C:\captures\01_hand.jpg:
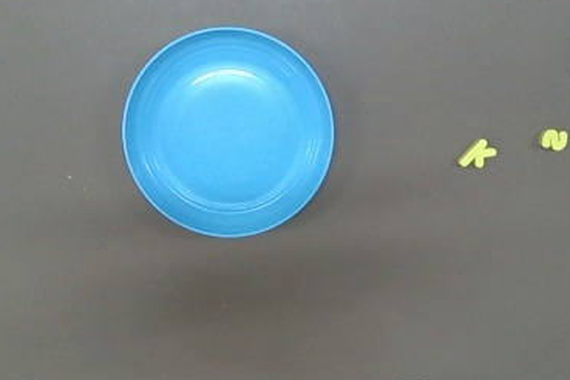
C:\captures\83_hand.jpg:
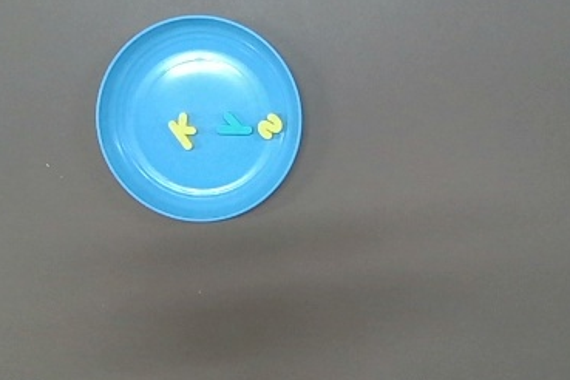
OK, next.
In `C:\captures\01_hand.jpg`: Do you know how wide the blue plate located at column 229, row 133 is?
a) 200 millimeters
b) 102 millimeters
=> a) 200 millimeters
